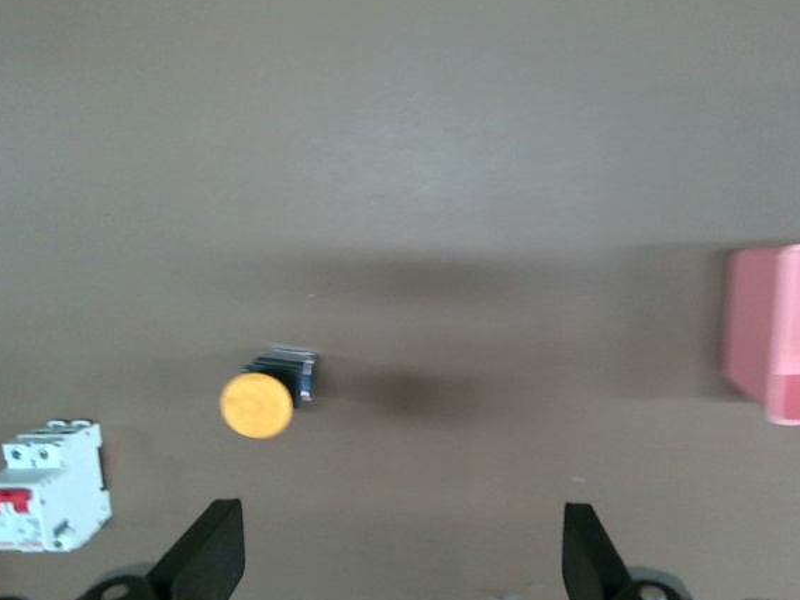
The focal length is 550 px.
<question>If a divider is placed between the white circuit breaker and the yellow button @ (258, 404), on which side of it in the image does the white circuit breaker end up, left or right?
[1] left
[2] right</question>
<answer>[1]</answer>
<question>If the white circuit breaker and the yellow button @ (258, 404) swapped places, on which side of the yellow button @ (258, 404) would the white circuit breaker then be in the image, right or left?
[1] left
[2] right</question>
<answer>[2]</answer>
